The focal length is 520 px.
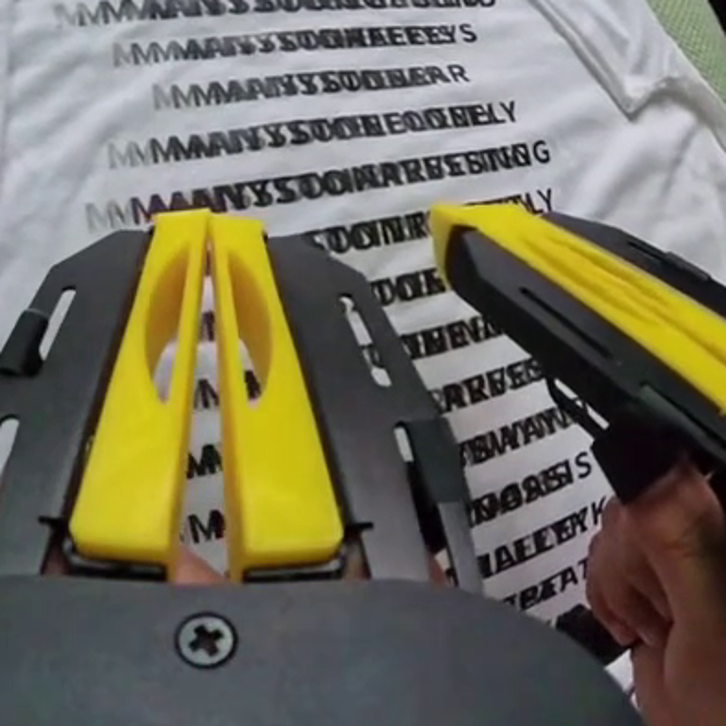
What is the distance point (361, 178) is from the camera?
0.931 ft

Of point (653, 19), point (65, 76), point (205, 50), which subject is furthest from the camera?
point (653, 19)

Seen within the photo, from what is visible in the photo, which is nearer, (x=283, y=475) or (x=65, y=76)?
(x=283, y=475)

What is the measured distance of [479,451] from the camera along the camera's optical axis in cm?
30.1

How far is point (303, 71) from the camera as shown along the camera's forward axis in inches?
10.84

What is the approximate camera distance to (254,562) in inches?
2.72

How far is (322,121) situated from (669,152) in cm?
29.9

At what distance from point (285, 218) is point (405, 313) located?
8.4 centimetres

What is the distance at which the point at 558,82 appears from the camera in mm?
344

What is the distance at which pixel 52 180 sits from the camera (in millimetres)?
219

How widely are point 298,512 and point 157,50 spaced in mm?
279

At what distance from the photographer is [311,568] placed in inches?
2.84

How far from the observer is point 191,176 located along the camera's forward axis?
0.249 metres

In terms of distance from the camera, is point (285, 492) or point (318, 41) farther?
point (318, 41)

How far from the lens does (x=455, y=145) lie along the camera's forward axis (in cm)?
30.8

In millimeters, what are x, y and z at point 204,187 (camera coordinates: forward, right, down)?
(251, -81, -91)

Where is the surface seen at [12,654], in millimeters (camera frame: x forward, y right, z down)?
(45, -35, 35)

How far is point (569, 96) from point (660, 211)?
4.41 inches

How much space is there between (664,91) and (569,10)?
0.109 meters

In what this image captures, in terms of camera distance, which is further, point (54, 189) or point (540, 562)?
point (540, 562)

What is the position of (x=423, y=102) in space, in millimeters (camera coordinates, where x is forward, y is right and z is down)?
(303, 45, -159)

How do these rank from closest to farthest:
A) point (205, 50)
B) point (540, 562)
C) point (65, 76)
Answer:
point (65, 76) < point (205, 50) < point (540, 562)

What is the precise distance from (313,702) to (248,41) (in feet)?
1.033
